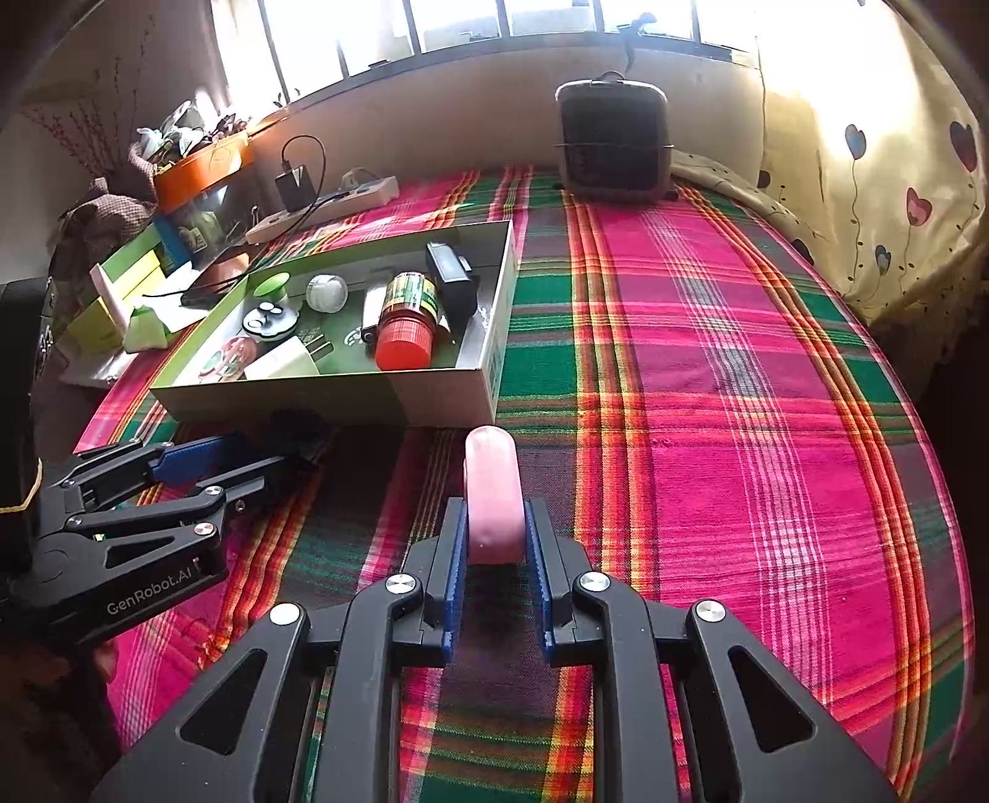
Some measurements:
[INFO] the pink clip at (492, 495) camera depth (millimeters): 115
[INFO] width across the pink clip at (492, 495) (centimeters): 2
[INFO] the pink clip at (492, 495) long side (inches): 2
